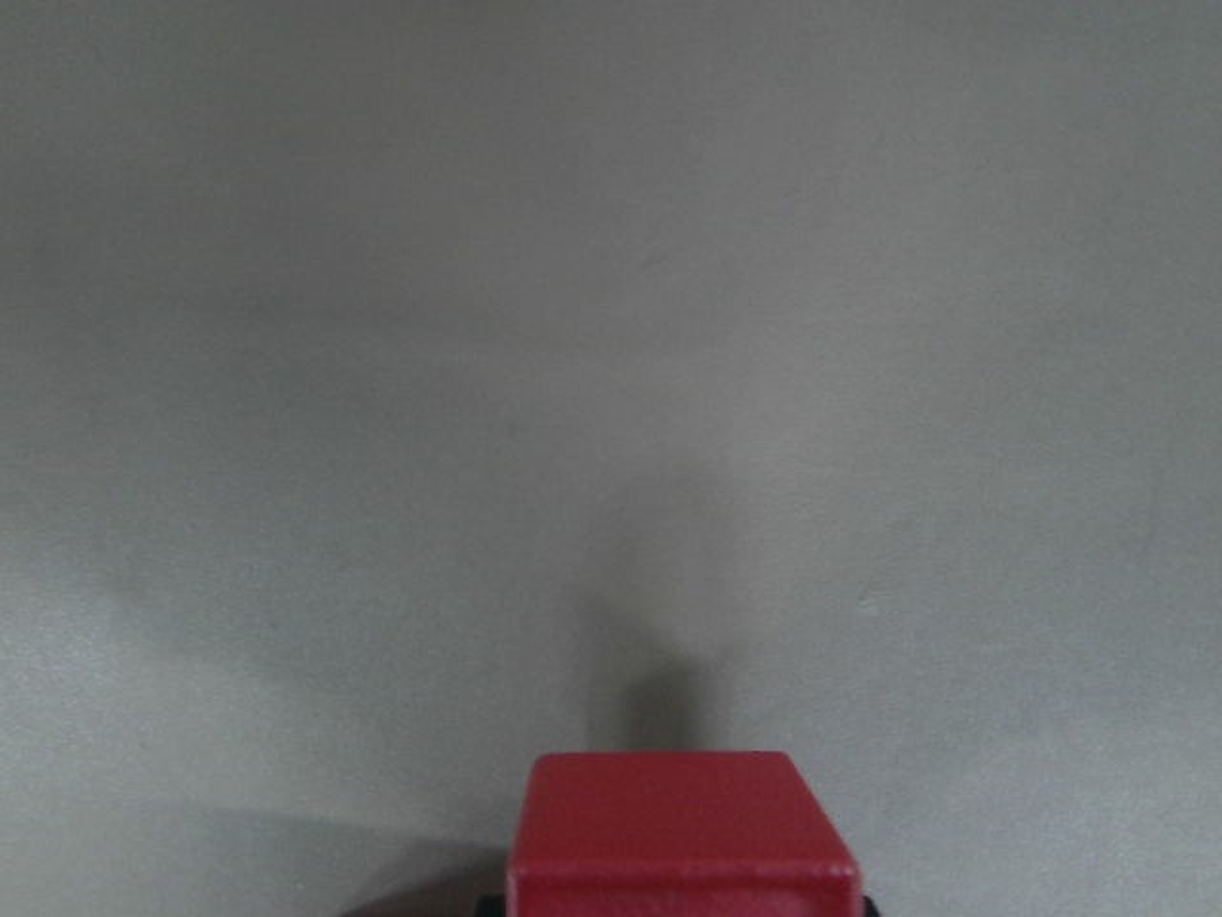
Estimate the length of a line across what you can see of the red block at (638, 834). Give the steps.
Actual span ≈ 5.0 cm
Edges: (518, 834), (837, 834)
Span in pixels = 837 − 518 = 319 px
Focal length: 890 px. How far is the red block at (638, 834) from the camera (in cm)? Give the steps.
Distance from the camera = focal length × actual span ÷ span in pixels = 890 × 5.0 ÷ 319 = 13.9 cm
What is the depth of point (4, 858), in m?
0.199
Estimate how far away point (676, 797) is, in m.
0.151
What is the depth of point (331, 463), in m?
0.192
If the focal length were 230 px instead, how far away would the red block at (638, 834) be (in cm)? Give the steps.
Distance from the camera = focal length × actual span ÷ span in pixels = 230 × 5.0 ÷ 319 = 3.6 cm
